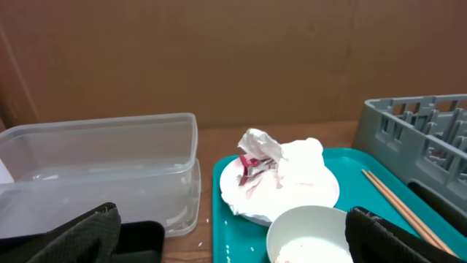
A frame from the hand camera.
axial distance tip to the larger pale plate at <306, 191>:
22.8 cm
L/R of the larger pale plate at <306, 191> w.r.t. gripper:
right
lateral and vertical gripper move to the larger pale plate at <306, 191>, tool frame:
right: 11.6 cm, down: 18.0 cm
